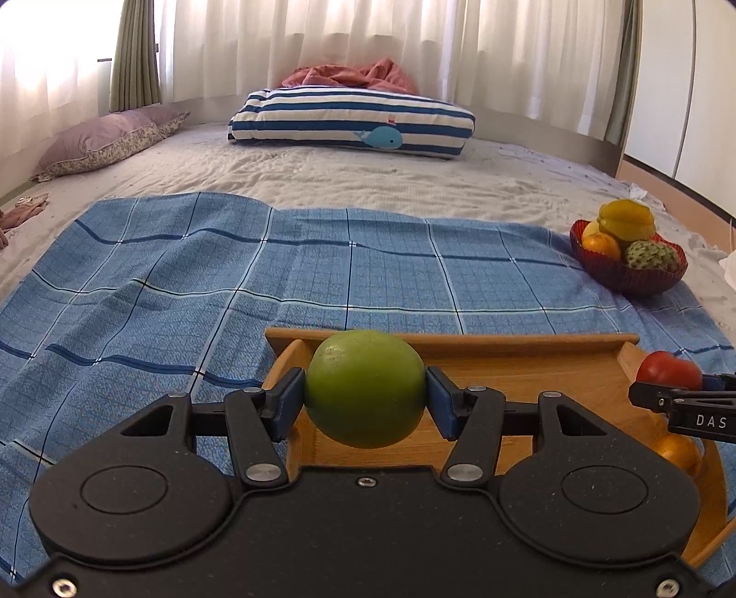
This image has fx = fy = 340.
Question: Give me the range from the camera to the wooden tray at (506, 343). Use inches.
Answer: I'd estimate 10.6 inches.

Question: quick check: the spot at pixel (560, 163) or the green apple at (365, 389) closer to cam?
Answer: Going with the green apple at (365, 389).

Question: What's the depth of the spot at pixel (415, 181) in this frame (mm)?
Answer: That's 695 millimetres.

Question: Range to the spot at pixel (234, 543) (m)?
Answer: 0.040 metres, roughly.

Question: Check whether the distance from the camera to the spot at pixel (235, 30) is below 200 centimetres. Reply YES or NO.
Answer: YES.

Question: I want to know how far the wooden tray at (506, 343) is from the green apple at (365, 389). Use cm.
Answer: I get 18.6 centimetres.

